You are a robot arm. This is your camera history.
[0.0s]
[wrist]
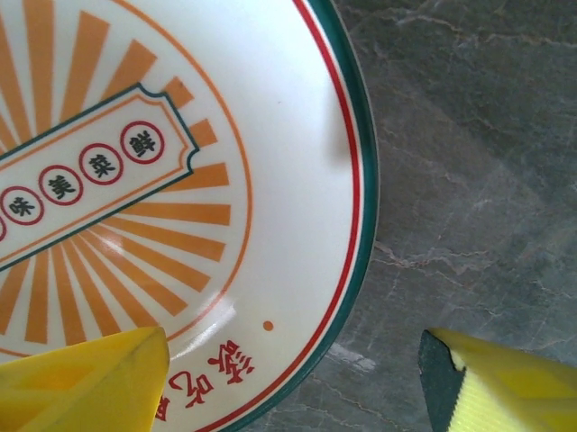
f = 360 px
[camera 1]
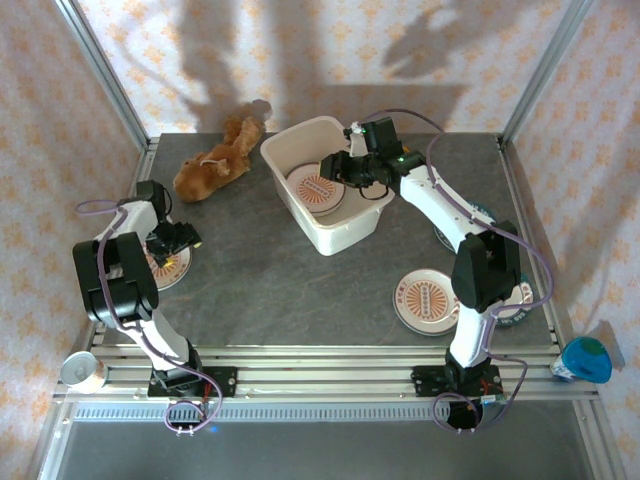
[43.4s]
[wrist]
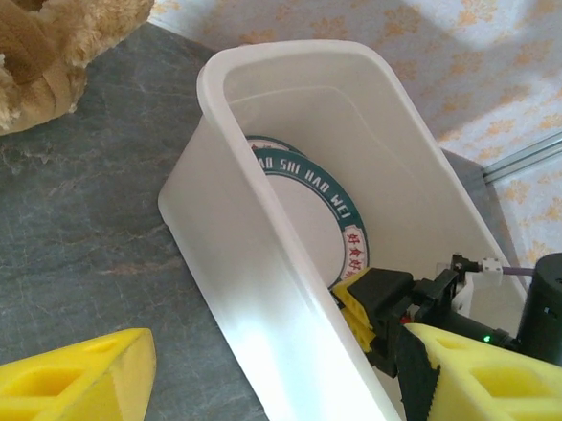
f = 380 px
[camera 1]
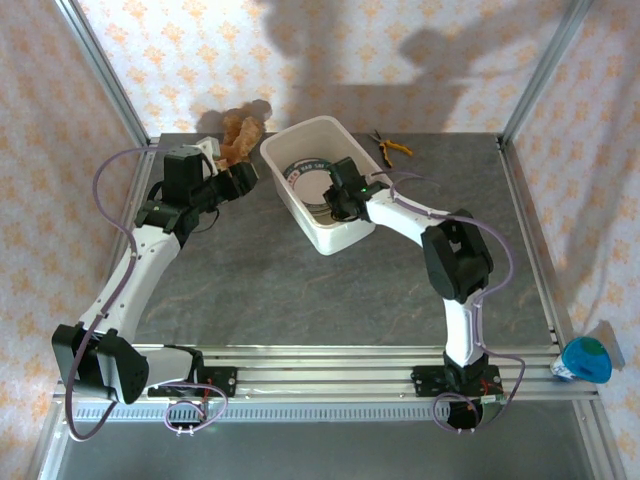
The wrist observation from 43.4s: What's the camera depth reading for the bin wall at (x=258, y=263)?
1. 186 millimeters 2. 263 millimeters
2. 263 millimeters
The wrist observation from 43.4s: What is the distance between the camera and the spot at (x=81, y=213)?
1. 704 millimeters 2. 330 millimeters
2. 330 millimeters
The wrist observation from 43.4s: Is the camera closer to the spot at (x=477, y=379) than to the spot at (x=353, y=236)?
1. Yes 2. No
1. Yes
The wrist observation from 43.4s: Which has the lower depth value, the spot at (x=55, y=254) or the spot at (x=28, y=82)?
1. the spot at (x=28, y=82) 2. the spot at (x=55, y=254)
1. the spot at (x=28, y=82)
